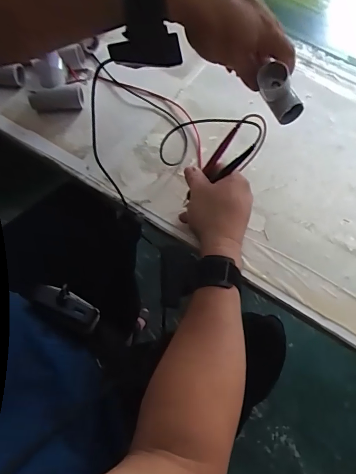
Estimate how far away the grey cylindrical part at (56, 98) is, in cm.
57.5
